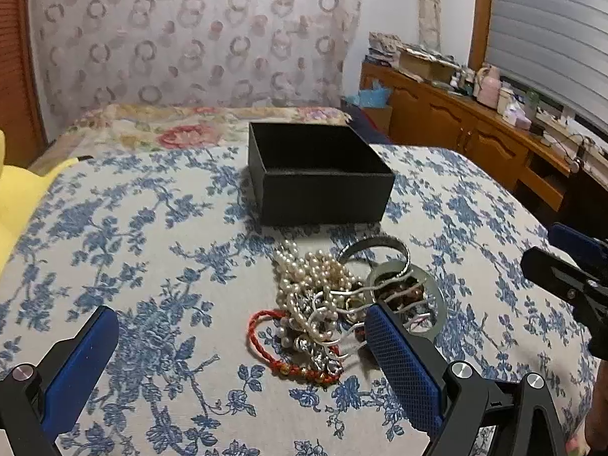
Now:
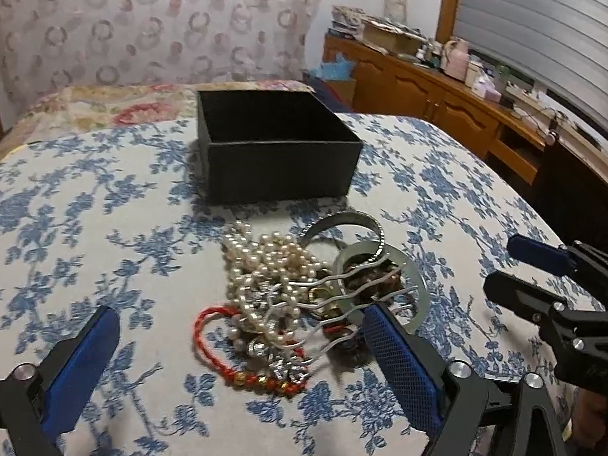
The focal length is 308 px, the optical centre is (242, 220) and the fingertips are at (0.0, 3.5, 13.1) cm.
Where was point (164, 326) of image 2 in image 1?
[221, 324]
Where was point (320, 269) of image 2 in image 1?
[355, 283]
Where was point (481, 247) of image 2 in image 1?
[499, 270]
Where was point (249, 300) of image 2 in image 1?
[297, 304]
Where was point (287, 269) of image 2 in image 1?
[328, 281]
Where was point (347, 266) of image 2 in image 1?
[378, 281]
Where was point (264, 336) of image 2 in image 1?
[307, 334]
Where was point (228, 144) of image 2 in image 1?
[280, 174]
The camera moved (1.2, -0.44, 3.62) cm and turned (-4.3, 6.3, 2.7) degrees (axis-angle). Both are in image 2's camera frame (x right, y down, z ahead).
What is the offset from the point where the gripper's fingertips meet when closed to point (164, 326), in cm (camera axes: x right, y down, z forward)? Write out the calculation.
In image 1: (221, 324)
Lens distortion: too large to triangulate
Depth ≈ 16.6 cm
Right of the camera ≈ -4.5 cm
Down from the camera ≈ 6.1 cm
Offset = (right, down, depth) − fingertips = (-4.5, 6.1, 16.6) − (0.0, 3.5, 13.1) = (-4.5, 2.6, 3.5) cm
Would closing now pinch that exact spot? no
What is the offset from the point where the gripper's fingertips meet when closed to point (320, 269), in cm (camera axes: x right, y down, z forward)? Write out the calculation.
In image 1: (355, 283)
Lens distortion: too large to triangulate
Depth ≈ 18.0 cm
Right of the camera ≈ 4.7 cm
Down from the camera ≈ 3.0 cm
Offset = (right, down, depth) − fingertips = (4.7, 3.0, 18.0) − (0.0, 3.5, 13.1) = (4.7, -0.5, 4.9) cm
Would closing now pinch that exact spot? no
